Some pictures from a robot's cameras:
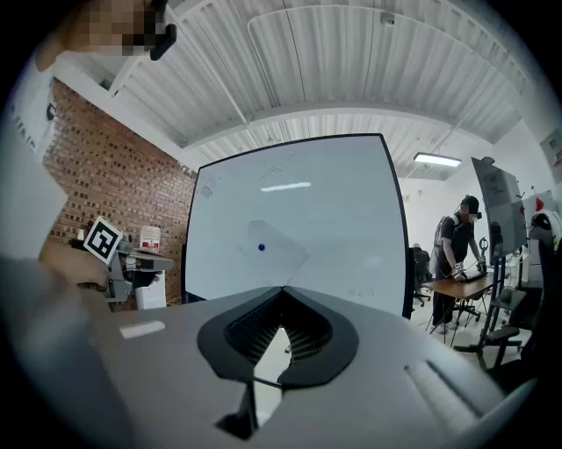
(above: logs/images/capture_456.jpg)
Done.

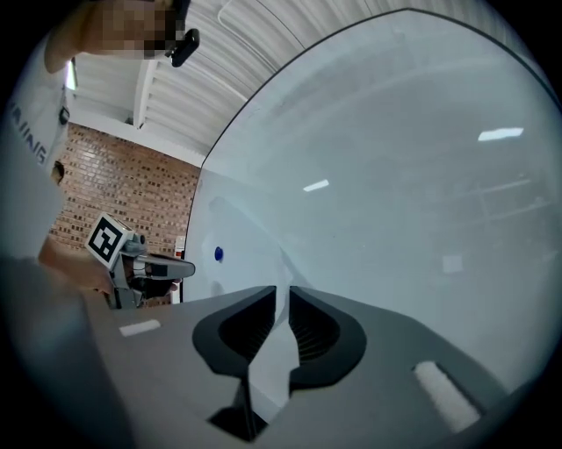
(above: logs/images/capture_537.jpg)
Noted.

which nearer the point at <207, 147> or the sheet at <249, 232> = the sheet at <249, 232>
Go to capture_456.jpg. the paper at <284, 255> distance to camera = 0.546 m
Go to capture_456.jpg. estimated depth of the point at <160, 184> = 1.580 m
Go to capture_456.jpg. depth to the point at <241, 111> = 1.449 m
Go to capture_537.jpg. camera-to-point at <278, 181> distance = 0.167 m
